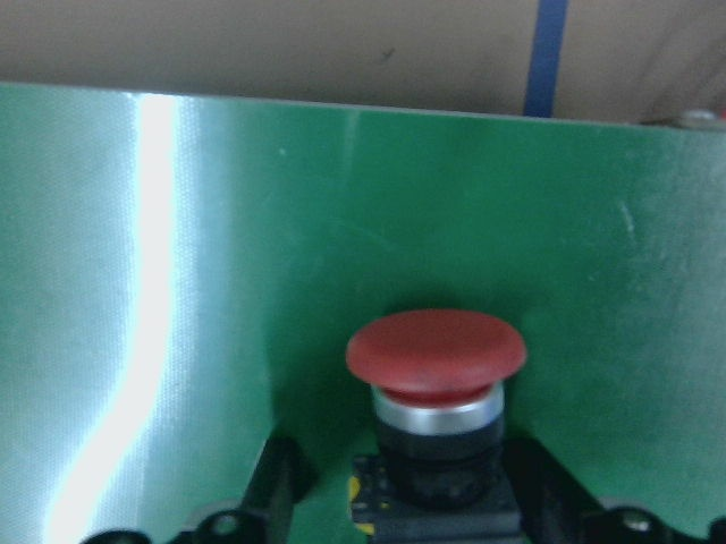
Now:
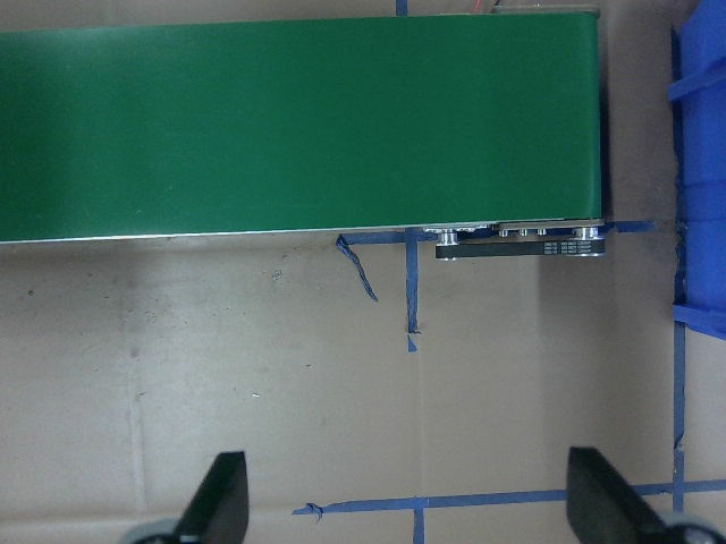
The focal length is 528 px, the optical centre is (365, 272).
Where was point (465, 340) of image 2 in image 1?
out of view
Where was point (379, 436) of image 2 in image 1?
out of view
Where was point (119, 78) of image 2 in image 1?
out of view
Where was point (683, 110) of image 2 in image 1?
out of view
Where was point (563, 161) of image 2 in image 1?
out of view
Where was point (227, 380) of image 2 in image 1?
out of view
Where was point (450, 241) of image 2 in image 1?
out of view
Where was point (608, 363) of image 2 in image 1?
out of view
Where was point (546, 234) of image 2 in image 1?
out of view
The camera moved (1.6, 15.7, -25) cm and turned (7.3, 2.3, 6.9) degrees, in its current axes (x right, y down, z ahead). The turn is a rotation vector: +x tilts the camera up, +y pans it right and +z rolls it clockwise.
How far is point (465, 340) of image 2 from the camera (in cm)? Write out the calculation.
Match in image 1: out of view, so can't triangulate
Estimated depth ≈ 46.9 cm
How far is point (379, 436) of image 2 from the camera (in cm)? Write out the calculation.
Match in image 1: out of view, so can't triangulate
Estimated depth ≈ 47.3 cm
